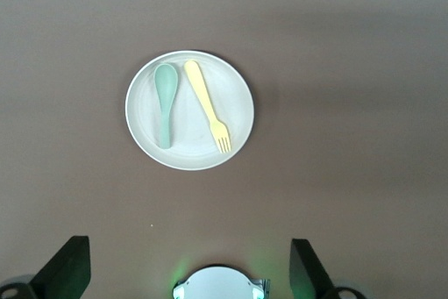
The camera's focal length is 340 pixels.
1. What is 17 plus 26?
17 plus 26 is 43.
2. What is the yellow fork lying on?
It is lying on a white plate, next to a green spoon.
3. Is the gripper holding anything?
No, the gripper's black fingers are open with nothing between them.
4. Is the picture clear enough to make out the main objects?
Yes, the main objects are easy to make out, though the image is a little soft.
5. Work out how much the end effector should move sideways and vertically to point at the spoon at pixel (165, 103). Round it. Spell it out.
six centimetres left, seven centimetres up
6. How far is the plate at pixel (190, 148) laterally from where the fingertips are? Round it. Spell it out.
three centimetres left
